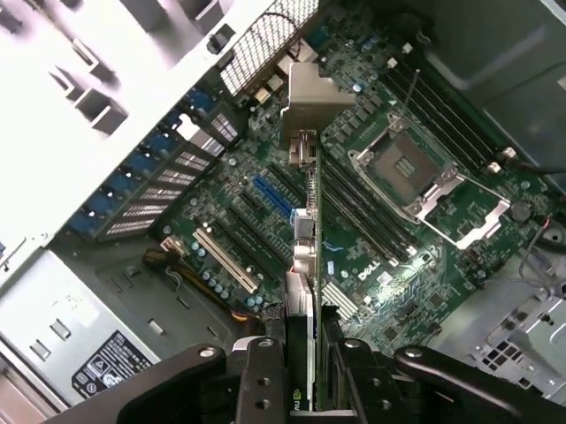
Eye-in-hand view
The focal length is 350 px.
- point (483, 47) distance from viewpoint: 0.284 metres
- foreground pick, point (189, 223) vs point (228, 31): Point (228, 31)
- point (16, 386) z distance from camera: 0.229 metres
- point (515, 407) depth value: 0.075 metres
- depth of point (36, 186): 0.394 metres
- range point (228, 31) to point (189, 223): 0.209 metres
- range point (36, 186) to point (515, 407): 0.466 metres
